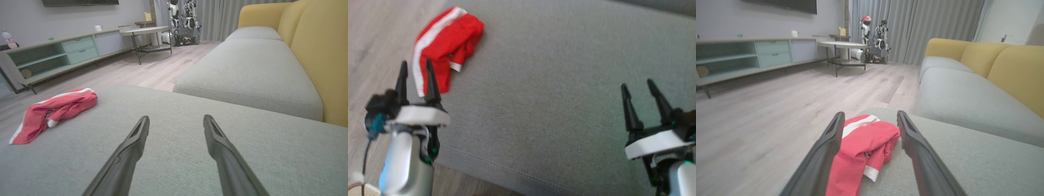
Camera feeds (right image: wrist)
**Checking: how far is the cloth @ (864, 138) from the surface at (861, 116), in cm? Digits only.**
12.5

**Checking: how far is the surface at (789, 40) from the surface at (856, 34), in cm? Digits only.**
243.9

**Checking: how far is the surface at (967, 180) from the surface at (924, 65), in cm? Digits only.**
206.4

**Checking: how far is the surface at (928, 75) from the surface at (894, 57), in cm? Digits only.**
267.1

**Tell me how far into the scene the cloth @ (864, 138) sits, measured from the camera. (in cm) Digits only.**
25.8

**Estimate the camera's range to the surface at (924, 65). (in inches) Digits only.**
80.8

